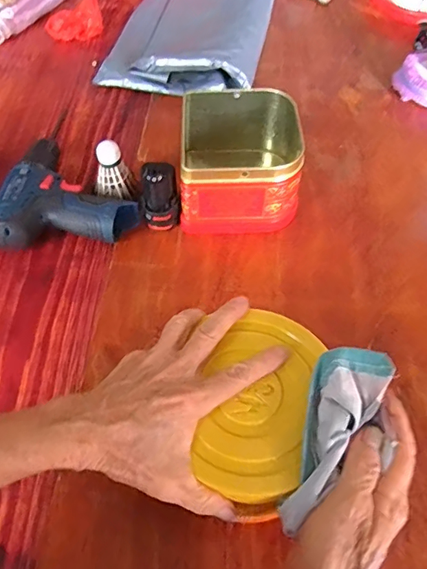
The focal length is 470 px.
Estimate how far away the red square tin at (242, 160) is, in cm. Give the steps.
Edges: (244, 90), (243, 232)
Physical size ≈ 16.9 cm
Size in the image = √((244 - 243)² + (232 - 90)²) = 142 px
Distance = focal length × physical size / size in the image = 470 × 16.9 / 142 = 55.9 cm
